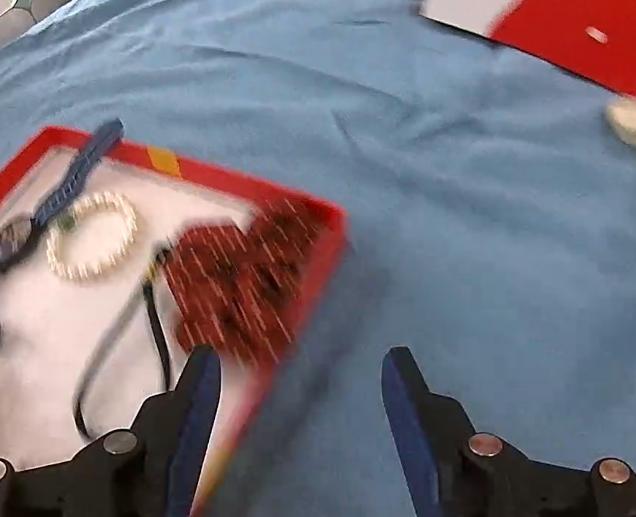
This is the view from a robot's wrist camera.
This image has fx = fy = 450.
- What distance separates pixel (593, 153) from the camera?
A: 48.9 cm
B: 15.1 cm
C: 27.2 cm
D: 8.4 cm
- C: 27.2 cm
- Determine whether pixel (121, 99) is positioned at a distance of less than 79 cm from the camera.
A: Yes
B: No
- A: Yes
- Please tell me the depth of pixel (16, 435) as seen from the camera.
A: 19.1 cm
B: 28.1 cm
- A: 19.1 cm
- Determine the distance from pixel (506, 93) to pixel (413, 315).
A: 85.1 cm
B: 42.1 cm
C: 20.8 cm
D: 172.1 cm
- C: 20.8 cm
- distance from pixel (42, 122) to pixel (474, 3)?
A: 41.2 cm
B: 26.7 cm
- A: 41.2 cm
